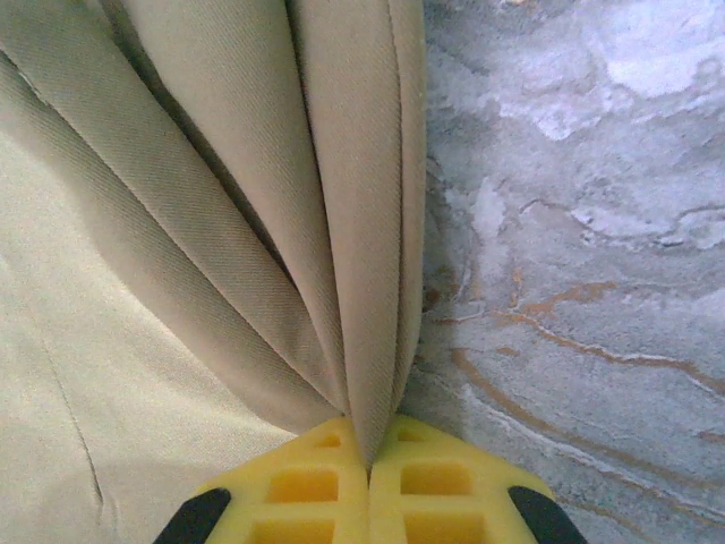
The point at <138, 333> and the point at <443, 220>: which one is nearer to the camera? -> the point at <443, 220>
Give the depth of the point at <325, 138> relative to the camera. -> 8 centimeters
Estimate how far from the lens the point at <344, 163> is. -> 8 centimeters
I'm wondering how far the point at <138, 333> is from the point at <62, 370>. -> 4 centimeters
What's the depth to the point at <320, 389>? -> 9 centimeters
